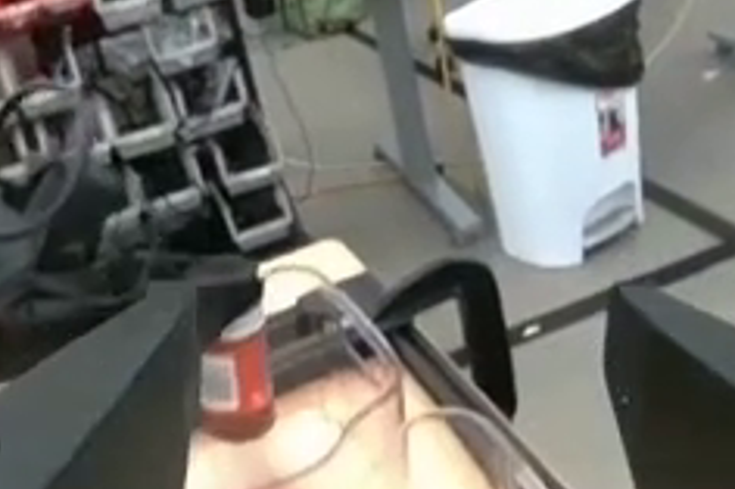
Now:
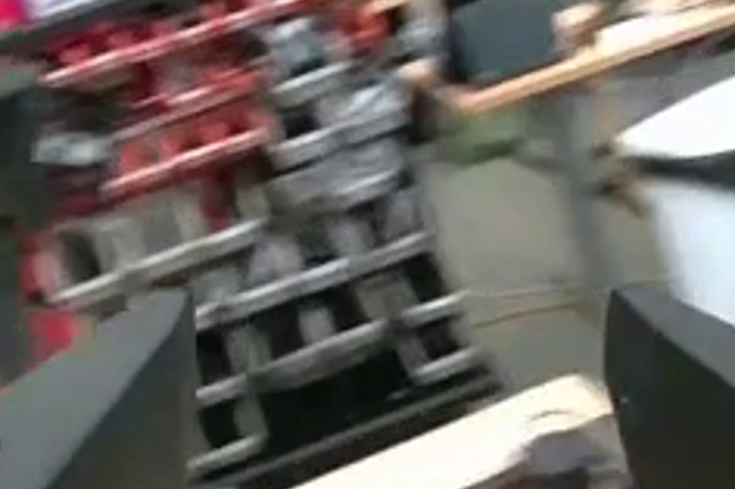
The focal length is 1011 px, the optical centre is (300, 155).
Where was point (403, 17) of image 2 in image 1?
out of view
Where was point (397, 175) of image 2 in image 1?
[221, 44]
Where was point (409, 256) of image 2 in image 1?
[231, 126]
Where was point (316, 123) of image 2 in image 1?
out of view
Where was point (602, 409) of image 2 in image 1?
[356, 269]
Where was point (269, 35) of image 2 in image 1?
out of view
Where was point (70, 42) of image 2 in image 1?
out of view
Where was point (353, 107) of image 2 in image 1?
out of view
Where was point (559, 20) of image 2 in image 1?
out of view
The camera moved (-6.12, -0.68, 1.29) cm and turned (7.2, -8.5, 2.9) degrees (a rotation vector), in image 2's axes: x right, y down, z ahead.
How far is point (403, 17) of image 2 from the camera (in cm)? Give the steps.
In image 1: out of view, so can't triangulate
Estimated depth ≈ 250.3 cm
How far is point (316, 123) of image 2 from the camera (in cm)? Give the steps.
In image 1: out of view, so can't triangulate
Estimated depth ≈ 227.6 cm
